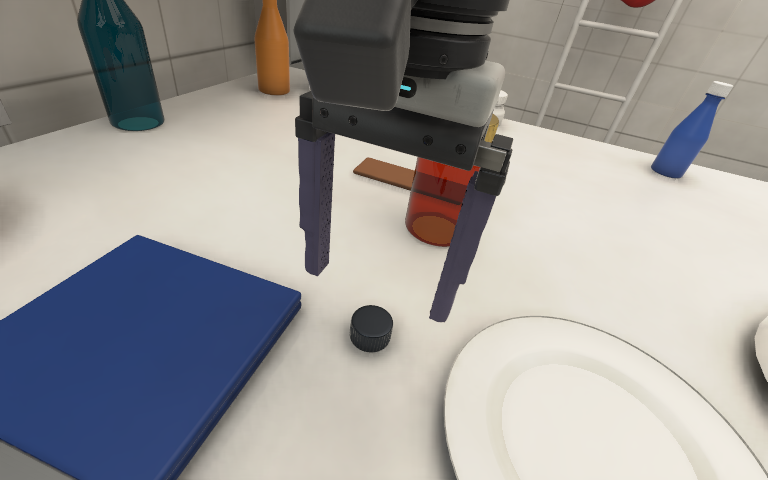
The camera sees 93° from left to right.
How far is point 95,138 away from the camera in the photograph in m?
0.48

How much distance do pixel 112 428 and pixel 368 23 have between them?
0.765 ft

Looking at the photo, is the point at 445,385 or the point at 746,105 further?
the point at 746,105

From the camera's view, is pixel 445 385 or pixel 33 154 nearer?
pixel 445 385

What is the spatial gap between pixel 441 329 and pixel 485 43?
216 mm

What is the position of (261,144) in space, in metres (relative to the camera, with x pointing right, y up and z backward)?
(-0.177, 0.138, -0.532)

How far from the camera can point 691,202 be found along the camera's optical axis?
56.1 cm

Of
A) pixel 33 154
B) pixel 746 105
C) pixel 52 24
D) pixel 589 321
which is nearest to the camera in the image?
pixel 589 321

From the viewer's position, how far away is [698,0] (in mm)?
1407

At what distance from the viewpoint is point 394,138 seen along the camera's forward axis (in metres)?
0.17

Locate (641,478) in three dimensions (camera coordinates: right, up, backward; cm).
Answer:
(15.6, -14.4, -22.3)

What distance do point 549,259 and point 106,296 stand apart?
40.0 centimetres

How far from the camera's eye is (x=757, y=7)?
1.36 meters

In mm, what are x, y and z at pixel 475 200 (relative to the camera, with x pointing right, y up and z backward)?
(45, 20, -182)

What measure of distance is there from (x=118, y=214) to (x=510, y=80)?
71.80 inches

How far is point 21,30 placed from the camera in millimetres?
498

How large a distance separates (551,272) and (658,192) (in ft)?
1.11

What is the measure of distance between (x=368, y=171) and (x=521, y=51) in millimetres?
1582

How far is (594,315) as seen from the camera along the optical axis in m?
0.34

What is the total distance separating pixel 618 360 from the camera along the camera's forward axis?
0.28 meters

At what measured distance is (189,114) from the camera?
0.58 m

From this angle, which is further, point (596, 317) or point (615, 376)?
point (596, 317)

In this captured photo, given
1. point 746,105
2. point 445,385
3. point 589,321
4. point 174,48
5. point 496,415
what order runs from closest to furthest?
point 496,415, point 445,385, point 589,321, point 174,48, point 746,105
